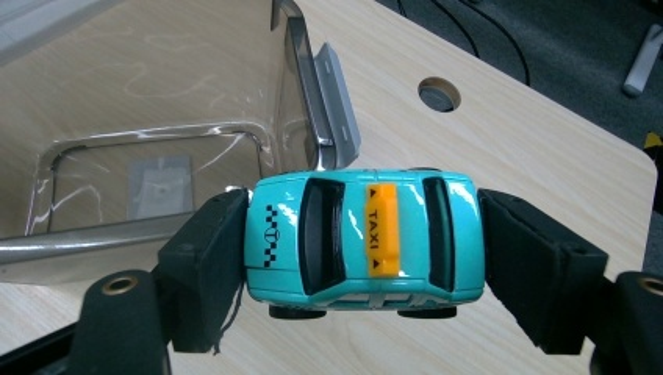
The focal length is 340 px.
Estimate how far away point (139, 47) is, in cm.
34.5
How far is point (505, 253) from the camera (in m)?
0.079
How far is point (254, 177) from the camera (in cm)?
30.2
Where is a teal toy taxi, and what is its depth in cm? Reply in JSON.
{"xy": [365, 238], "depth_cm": 7.5}
